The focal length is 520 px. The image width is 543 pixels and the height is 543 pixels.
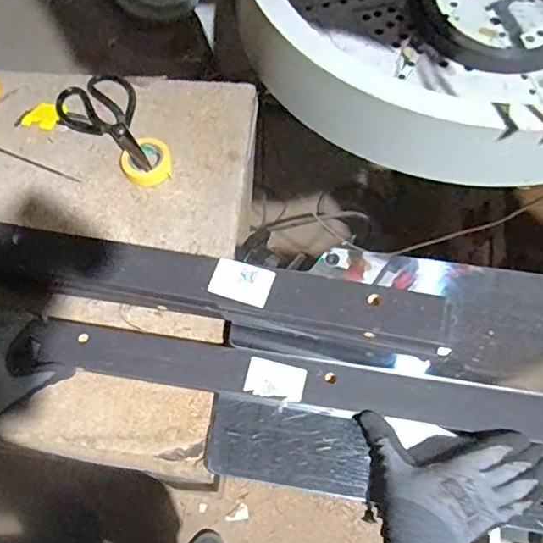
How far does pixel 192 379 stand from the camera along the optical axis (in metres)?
0.543

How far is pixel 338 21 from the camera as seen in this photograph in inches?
31.08

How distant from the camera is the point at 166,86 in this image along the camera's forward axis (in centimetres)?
73.9

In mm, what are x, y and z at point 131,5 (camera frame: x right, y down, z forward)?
(-544, -1009, 2058)

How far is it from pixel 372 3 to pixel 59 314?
60.8 centimetres

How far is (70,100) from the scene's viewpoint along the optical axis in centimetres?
71.7

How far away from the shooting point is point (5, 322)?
49.8 cm

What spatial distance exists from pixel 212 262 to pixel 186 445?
7.75 inches

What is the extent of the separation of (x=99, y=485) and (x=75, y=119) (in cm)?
110.8

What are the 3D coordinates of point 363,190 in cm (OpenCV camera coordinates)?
(28.2, -25.1, 176.1)

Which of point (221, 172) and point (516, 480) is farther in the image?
point (221, 172)

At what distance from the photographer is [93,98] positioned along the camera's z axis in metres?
0.720

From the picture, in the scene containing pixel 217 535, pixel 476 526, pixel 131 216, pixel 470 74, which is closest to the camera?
pixel 476 526

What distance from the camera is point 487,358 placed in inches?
23.23

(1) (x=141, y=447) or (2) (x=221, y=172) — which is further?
(2) (x=221, y=172)

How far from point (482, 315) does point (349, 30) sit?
436mm

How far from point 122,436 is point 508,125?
0.534 meters

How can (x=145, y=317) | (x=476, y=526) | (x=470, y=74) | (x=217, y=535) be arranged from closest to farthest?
1. (x=476, y=526)
2. (x=145, y=317)
3. (x=470, y=74)
4. (x=217, y=535)

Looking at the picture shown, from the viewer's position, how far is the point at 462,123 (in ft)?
2.148

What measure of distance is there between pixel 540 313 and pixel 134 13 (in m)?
1.973

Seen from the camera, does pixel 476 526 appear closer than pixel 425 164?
Yes

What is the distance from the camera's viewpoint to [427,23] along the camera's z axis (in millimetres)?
789

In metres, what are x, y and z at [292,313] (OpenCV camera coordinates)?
(0.019, 0.042, 0.525)
